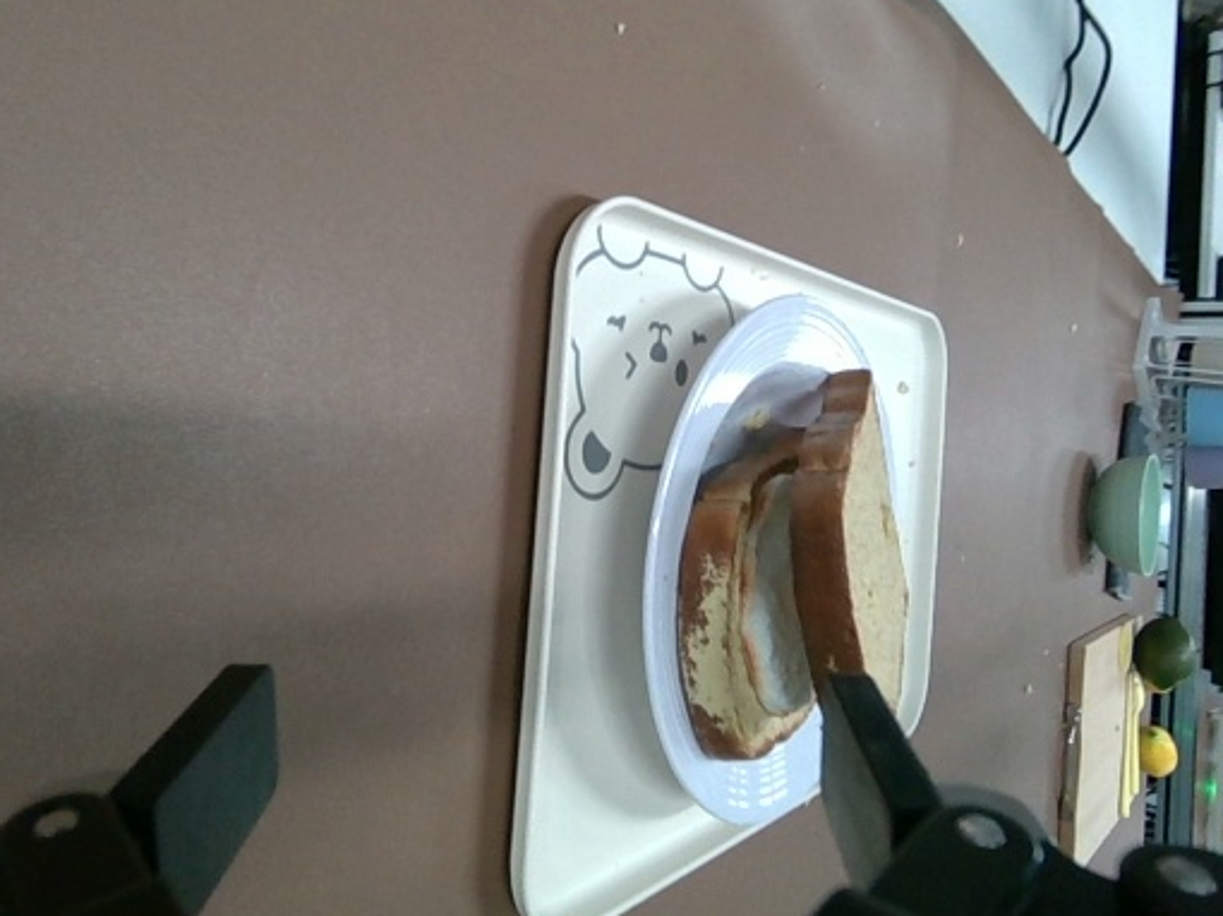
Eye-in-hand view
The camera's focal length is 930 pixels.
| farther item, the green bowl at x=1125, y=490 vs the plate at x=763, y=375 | green bowl |
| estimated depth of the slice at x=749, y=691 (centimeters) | 33.9 |
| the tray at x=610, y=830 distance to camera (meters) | 0.358 |
